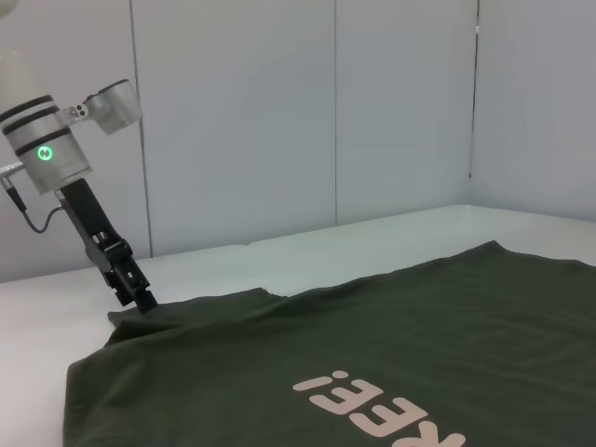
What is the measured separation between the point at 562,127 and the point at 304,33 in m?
0.556

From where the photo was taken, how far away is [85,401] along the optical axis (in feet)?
1.410

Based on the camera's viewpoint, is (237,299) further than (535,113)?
No

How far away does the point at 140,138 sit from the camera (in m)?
0.874

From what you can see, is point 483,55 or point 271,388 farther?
point 483,55

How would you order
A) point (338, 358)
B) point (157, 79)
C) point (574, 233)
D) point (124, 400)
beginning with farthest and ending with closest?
1. point (574, 233)
2. point (157, 79)
3. point (338, 358)
4. point (124, 400)

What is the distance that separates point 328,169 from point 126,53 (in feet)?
1.416

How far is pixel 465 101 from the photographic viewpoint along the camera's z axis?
1.303 metres

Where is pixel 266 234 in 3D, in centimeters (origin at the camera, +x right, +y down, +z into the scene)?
(-6.8, 1.7, 104.2)

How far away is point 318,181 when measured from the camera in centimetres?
109.4

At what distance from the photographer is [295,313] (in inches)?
23.89

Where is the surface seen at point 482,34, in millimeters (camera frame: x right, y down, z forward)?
(402, -426, 1276)

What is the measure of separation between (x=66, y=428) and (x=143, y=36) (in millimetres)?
623

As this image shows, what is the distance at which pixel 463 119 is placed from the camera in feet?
4.296

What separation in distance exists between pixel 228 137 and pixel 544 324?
590 millimetres

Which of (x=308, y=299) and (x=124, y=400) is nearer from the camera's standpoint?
(x=124, y=400)

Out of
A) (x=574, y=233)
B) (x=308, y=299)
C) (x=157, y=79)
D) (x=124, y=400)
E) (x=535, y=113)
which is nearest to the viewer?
(x=124, y=400)

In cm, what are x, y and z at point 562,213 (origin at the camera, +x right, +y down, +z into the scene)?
(53.1, -2.3, 117.0)

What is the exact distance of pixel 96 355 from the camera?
1.616ft

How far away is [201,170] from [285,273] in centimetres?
26.5

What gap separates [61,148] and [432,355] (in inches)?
15.63

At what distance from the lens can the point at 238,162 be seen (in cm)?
98.2

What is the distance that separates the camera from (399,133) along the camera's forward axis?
1.200 meters
